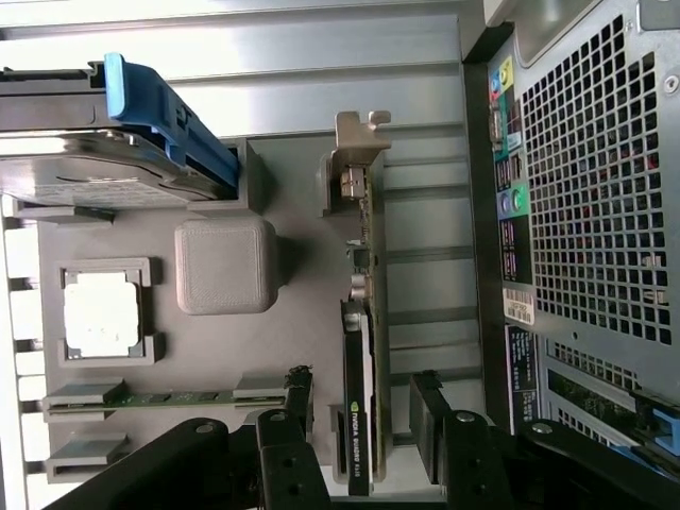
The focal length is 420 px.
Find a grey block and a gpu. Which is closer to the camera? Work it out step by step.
Grey block: at (225, 267), depth ≈ 12.3 cm
Gpu: at (360, 362), depth ≈ 19.0 cm
Compare the depths: 12.3 < 19.0
Closer: grey block
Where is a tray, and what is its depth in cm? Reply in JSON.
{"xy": [299, 213], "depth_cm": 26.5}
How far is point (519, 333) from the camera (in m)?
0.255
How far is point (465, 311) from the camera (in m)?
0.272
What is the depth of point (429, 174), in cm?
27.2
